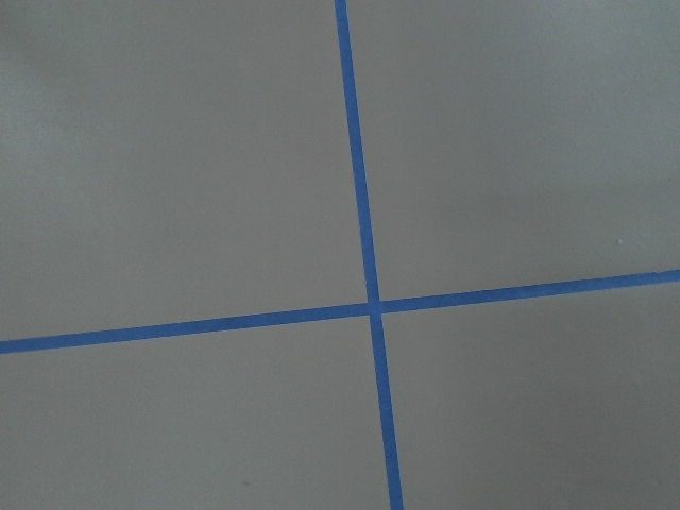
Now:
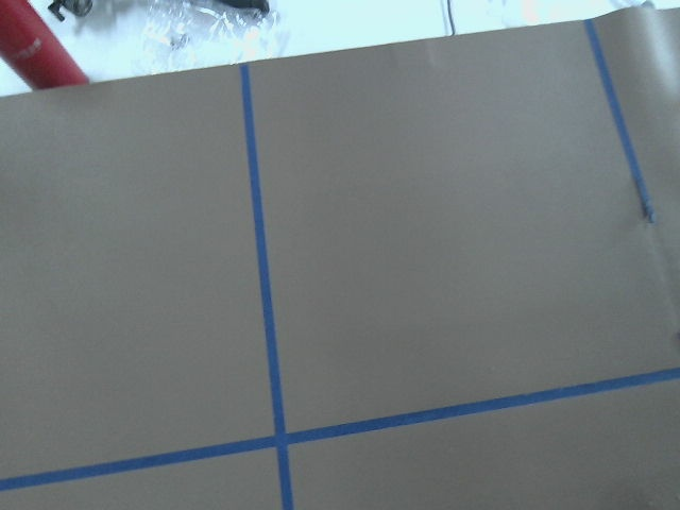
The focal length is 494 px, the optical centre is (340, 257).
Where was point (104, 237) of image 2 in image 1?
[164, 65]
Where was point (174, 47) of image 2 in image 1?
out of view
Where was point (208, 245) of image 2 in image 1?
[290, 81]
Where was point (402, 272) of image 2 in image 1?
[522, 125]
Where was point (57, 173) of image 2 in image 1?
out of view
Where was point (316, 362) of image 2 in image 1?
[416, 224]
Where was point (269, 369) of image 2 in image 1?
[362, 229]
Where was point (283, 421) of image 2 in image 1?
[376, 288]
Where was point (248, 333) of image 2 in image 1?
[337, 186]
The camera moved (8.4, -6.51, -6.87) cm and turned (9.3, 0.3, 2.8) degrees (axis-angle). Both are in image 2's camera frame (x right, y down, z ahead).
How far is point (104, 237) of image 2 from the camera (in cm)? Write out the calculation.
In image 1: (164, 65)
Lens distortion: small
Corrected for the turn = (164, 65) rotated by (-9.3, -0.3, -2.8) degrees = (162, 161)
Disparity in y = 161 − 237 = -76 px
Pixels from centre = 161 − 257 = -96 px
Depth = (focal length × move down − pixels from centre × move ahead) / disparity = (494 × (-6.51) − (-96) × (-6.87)) / (-76) = (-3215.94 − 659.52) / (-76) = -3875.46 / (-76) = 51.0 cm
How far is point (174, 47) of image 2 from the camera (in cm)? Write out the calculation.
In image 1: out of view, so can't triangulate
Estimated depth ≈ 66.4 cm
